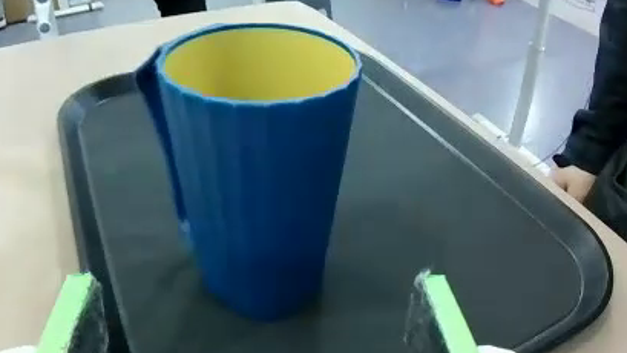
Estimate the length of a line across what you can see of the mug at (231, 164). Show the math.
Actual size ≈ 12.7 cm
Endpoints: (208, 288), (258, 25)
Size in the image = √((258 - 208)² + (288 - 25)²) = 268 px
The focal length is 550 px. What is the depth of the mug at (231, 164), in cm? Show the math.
Distance = focal length · actual size / size in the image = 550 · 12.7 / 268 = 26.1 cm
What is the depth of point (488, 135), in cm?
36.5
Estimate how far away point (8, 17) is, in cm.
299.5
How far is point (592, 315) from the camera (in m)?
0.223
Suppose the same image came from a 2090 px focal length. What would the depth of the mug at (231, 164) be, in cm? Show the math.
Distance = focal length · actual size / size in the image = 2090 · 12.7 / 268 = 99.0 cm
